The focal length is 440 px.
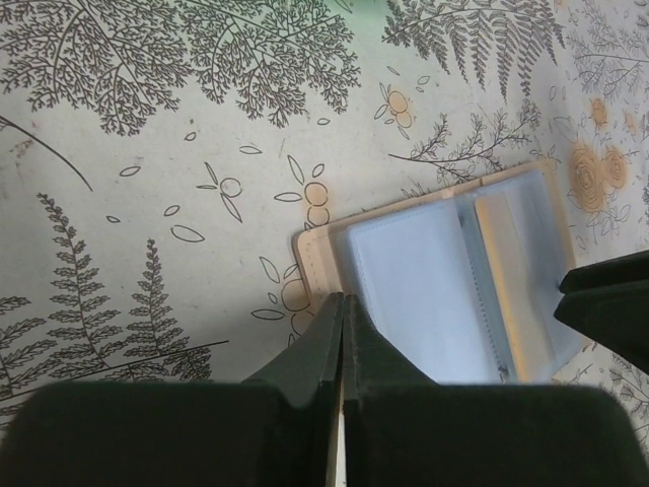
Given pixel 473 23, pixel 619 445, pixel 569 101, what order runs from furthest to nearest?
pixel 569 101, pixel 473 23, pixel 619 445

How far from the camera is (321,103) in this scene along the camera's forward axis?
0.17m

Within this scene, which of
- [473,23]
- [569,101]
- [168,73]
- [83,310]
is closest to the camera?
[83,310]

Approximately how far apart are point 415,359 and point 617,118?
0.26 m

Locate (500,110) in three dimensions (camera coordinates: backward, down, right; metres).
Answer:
(-0.224, -0.070, 0.093)

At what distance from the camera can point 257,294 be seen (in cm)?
14.2

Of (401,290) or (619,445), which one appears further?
(401,290)

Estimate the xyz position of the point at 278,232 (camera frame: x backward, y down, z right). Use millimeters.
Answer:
(-149, -4, -15)

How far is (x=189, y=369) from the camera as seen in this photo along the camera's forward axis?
0.13 m

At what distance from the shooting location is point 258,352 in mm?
140

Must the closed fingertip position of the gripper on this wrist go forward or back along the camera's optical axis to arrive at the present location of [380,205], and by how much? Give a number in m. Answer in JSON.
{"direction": "forward", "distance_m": 0.024}

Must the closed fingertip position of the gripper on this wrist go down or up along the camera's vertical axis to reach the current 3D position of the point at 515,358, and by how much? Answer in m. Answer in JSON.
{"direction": "down", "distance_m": 0.032}

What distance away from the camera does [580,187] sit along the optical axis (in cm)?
25.6

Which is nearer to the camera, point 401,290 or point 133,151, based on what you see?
point 133,151

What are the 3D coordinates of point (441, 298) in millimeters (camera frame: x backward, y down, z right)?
(-176, 23, 48)

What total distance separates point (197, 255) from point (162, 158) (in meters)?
0.03

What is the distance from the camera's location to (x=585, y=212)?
10.04 inches

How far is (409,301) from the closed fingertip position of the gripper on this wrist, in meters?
0.03

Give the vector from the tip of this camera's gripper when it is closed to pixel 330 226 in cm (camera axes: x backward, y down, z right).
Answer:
(-1.1, -2.6, -0.5)

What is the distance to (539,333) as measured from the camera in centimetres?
20.5

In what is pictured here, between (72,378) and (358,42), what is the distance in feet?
0.51

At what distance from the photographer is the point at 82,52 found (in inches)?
4.95

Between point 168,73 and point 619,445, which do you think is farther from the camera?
point 168,73

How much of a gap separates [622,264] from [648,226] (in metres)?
0.15

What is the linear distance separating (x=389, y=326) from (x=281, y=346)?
0.137 feet

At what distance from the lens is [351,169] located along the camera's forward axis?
16.8 centimetres

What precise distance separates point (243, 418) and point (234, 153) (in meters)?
0.12
